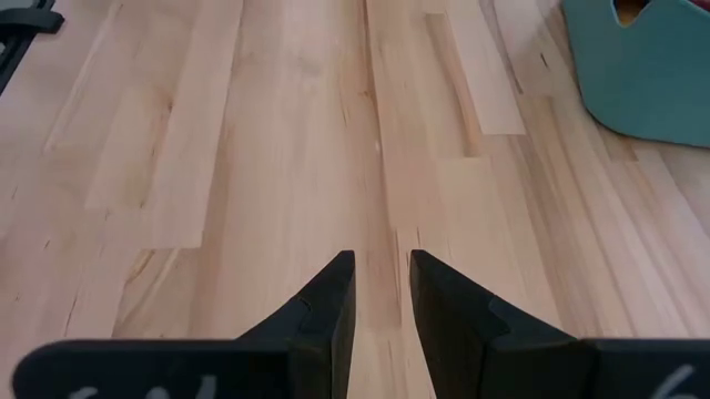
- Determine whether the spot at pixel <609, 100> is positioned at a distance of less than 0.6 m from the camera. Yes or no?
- Yes.
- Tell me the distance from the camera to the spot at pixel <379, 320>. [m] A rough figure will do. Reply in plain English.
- That's 0.24 m.
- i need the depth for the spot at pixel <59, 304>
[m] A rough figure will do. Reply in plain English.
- Around 0.23 m.
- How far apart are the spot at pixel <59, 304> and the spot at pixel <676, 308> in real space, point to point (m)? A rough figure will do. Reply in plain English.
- Close to 0.42 m.
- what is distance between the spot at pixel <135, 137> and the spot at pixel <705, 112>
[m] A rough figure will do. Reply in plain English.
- 0.46 m
